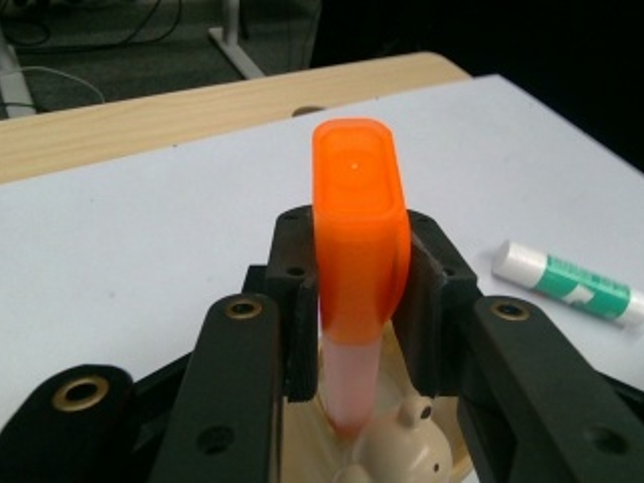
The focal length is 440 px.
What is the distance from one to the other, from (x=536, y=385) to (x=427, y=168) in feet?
1.07

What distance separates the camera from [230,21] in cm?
157.7

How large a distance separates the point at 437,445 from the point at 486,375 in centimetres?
6.1

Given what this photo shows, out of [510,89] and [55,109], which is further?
[55,109]

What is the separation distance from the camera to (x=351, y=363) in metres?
0.10

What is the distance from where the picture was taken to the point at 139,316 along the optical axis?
0.771ft

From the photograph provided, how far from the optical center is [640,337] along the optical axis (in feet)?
0.95

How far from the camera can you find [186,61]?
5.163 ft

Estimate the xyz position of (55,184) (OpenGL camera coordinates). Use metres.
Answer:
(-0.174, 0.038, -0.285)

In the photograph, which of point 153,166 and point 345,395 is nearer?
point 345,395

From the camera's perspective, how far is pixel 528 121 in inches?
17.80

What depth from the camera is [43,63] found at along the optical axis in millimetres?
1403

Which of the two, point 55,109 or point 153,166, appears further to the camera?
point 55,109

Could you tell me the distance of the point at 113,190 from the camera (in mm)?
290

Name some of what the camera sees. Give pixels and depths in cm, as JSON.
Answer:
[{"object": "marker", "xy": [357, 232], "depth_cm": 8.2}]

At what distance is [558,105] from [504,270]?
70.0cm

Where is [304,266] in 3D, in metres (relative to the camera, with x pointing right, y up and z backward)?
(-0.003, -0.005, -0.086)

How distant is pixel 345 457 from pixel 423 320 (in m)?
0.07
